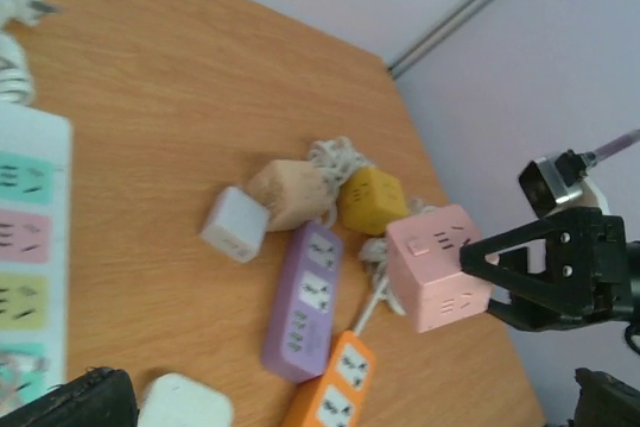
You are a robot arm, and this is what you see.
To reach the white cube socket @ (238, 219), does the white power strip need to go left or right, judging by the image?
right
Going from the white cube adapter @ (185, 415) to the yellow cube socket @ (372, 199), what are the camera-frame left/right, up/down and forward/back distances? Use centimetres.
14.0 right, 16.4 up and 22.1 forward
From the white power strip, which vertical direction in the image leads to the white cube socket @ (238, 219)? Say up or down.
down
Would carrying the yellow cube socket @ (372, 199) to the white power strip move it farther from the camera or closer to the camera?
closer
